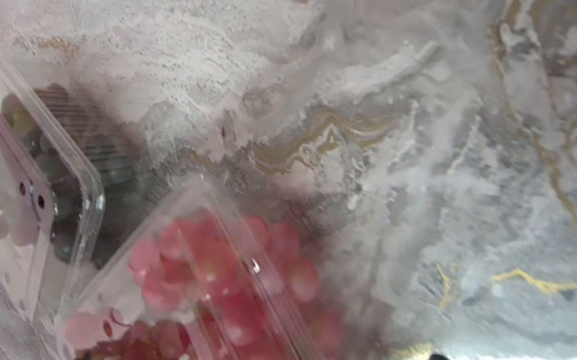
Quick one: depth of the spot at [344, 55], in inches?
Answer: 6.9
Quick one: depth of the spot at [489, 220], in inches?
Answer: 6.2
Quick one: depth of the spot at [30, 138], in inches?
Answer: 8.8
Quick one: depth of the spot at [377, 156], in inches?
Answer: 6.9
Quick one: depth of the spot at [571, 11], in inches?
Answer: 5.2
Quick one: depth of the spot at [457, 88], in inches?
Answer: 6.1
